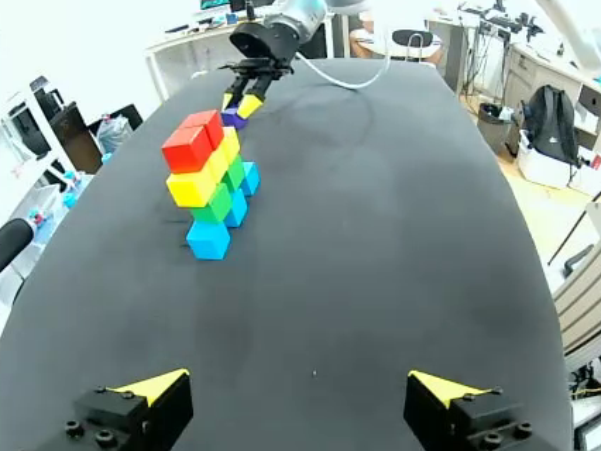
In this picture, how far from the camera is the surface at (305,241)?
29.5 cm

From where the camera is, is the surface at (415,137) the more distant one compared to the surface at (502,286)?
yes

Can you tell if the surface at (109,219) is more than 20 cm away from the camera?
yes

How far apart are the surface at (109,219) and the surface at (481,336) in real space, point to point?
47.1 cm

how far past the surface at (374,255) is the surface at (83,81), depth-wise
152.3 cm

